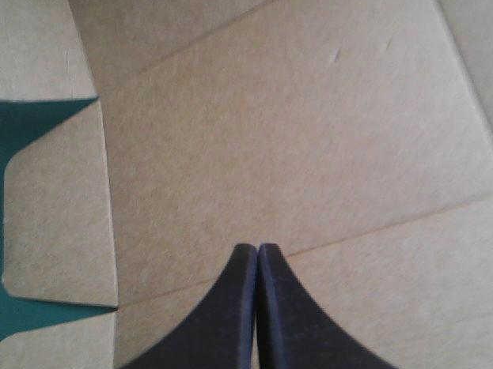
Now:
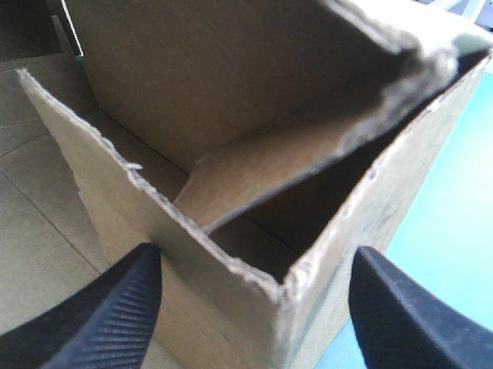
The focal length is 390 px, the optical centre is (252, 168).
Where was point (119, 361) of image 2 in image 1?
on the gripper
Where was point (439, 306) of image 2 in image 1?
on the gripper
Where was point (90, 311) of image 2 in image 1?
on the gripper
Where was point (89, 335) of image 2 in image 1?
on the gripper
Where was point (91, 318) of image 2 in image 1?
on the gripper
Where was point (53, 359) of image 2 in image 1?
on the gripper
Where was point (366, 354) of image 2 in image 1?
on the gripper
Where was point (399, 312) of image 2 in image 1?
on the gripper
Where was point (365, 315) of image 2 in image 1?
on the gripper
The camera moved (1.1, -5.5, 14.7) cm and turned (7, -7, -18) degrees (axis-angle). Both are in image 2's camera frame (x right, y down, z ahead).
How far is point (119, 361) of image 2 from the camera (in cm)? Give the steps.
Same point in image 1: it moves with the camera, so can't triangulate
Depth: about 8.8 cm
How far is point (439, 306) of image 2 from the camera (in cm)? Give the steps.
Same point in image 1: it moves with the camera, so can't triangulate
Depth: about 8.7 cm
